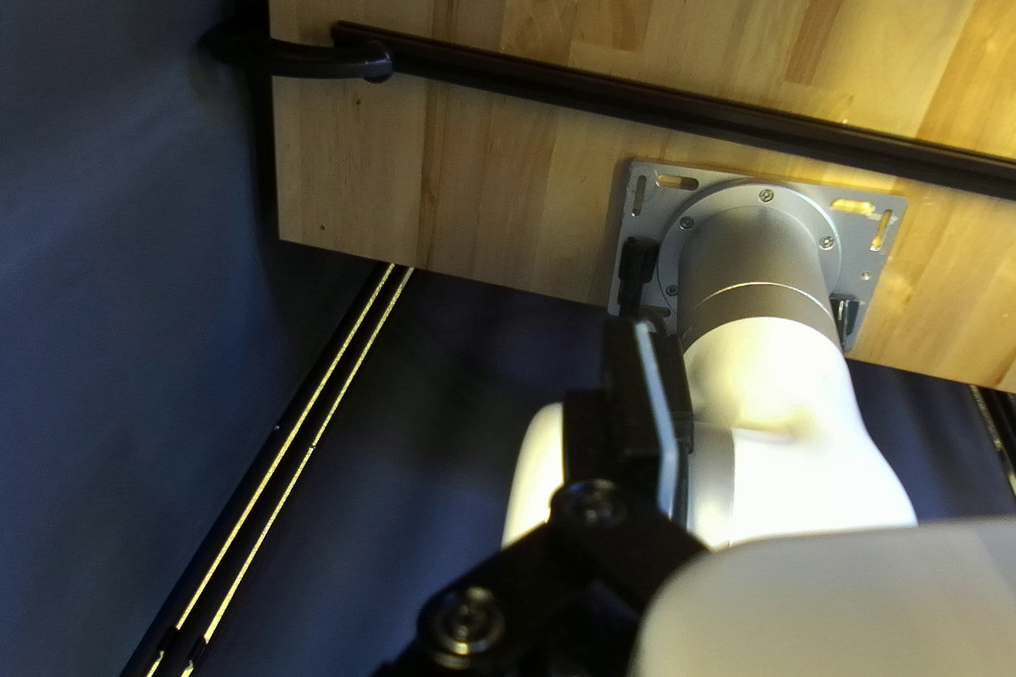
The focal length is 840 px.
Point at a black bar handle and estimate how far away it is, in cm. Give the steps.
Location: (242, 46)
Edges: (201, 41), (393, 67)
Apparent span = sqrt((393 - 201)^2 + (67 - 41)^2) = 194 px
Actual span: about 11.9 cm
Distance = focal length * actual span / apparent span = 840 * 11.9 / 194 = 51.5 cm
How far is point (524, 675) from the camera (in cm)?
10.0
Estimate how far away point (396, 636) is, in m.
0.697
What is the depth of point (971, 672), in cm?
6.6
